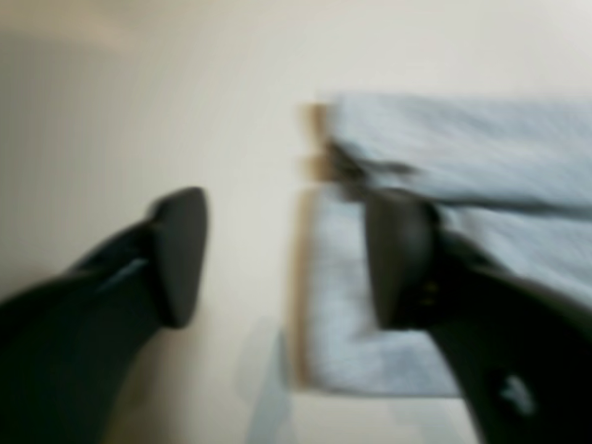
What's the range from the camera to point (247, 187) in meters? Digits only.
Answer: 0.247
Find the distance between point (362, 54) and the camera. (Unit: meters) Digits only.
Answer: 0.275
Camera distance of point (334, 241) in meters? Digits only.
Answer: 0.227
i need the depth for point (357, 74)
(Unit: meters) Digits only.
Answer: 0.269
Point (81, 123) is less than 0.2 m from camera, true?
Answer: no
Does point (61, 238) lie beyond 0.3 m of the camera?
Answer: no
